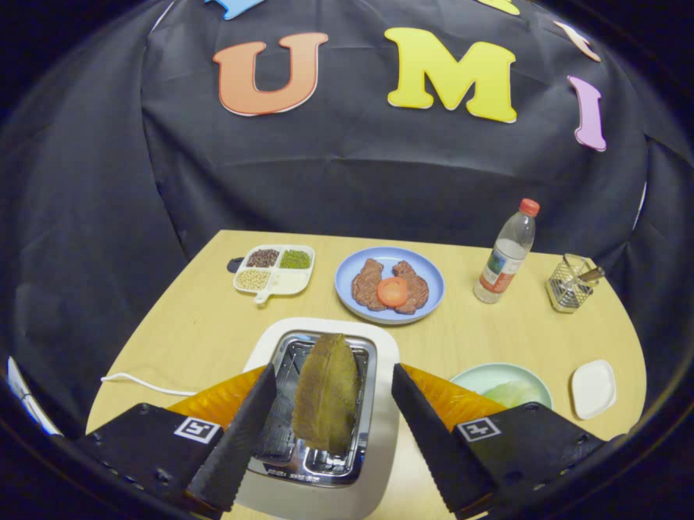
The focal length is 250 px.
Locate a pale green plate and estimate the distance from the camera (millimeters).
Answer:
(480, 378), 290 millimeters

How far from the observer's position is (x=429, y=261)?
1.641ft

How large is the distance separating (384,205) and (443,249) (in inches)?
8.73

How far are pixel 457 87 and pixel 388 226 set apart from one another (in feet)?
1.69

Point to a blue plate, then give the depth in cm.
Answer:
[433,282], 46.8 cm

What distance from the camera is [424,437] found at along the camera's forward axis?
0.256ft

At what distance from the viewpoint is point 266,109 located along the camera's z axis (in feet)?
1.70

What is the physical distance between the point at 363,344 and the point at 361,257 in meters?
0.34

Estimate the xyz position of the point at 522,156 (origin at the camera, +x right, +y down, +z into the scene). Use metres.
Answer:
(0.507, -0.340, 0.527)

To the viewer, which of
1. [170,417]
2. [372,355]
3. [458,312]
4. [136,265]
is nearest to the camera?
[170,417]

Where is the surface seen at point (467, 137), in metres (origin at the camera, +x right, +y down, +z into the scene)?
(0.324, -0.373, 0.536)

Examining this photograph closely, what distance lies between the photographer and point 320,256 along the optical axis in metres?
0.55

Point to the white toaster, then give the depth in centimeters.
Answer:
(380, 442), 11.7 centimeters

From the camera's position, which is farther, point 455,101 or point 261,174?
point 261,174

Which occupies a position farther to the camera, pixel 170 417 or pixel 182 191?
pixel 182 191

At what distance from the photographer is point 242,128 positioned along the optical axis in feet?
1.79

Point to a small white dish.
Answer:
(593, 389)

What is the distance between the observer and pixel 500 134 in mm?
506

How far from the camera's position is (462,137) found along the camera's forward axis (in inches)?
21.21

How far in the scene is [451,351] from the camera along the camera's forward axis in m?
0.35

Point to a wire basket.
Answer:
[569, 284]

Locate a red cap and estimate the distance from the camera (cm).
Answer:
(530, 208), 31.1 cm

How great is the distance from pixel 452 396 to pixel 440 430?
0.03 meters
